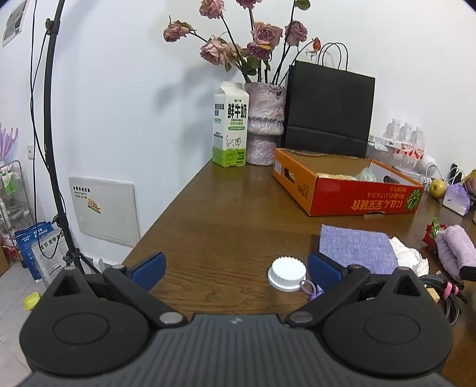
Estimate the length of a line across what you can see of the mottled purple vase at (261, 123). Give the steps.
Actual span ≈ 10.1 cm
Opposite edges: (247, 123), (283, 123)
Span in the image = 283 − 247 = 36 px
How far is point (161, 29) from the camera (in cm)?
60.0
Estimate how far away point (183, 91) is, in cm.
69.3
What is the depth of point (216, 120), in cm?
58.2
